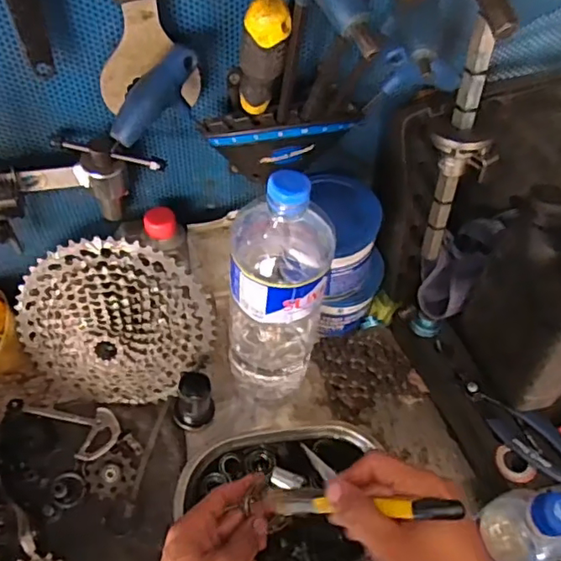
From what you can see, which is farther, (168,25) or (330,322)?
(330,322)

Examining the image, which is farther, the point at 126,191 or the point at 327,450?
the point at 327,450

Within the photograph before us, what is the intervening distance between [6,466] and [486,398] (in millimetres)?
500

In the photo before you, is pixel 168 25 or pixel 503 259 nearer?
pixel 168 25

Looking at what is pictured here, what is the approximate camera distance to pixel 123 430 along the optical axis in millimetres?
611

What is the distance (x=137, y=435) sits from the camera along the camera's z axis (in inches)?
24.09

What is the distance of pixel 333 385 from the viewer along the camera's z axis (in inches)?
26.22

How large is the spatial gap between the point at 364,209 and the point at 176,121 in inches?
7.95

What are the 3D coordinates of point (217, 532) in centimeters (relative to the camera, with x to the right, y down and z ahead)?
(-5.2, 20.8, 46.9)

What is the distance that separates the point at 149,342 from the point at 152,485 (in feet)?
0.49

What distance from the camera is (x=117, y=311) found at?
0.55 m

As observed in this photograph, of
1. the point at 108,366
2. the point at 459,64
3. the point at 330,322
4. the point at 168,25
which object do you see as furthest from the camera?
the point at 330,322

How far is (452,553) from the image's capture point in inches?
15.29

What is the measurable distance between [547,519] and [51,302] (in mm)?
476

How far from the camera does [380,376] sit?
0.66 metres

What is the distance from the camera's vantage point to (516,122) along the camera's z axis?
23.64 inches

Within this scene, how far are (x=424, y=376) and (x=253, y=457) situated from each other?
0.22m

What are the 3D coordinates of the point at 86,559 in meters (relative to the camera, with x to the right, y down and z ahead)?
(-0.183, 0.263, 0.534)

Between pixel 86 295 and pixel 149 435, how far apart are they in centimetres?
17.2

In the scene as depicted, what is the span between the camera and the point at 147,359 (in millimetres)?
577

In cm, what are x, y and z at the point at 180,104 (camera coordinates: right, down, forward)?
(-7.6, -13.4, 43.3)

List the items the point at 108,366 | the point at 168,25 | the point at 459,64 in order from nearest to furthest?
the point at 168,25
the point at 459,64
the point at 108,366

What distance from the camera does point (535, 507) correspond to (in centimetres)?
43.7
